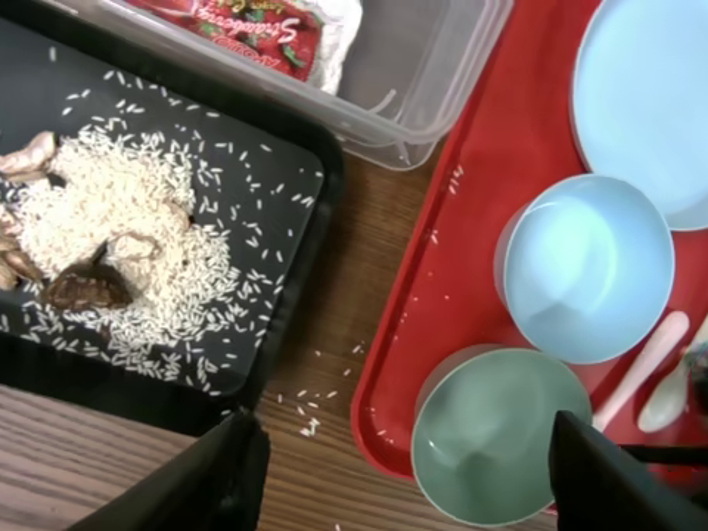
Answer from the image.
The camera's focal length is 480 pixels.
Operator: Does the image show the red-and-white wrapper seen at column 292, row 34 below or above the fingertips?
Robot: Above
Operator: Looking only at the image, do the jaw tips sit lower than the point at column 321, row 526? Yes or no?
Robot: No
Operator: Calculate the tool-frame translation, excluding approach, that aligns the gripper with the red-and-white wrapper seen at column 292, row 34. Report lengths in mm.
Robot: 66 mm to the left, 72 mm up
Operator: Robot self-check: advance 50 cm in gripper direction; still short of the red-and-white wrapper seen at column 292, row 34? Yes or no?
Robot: No
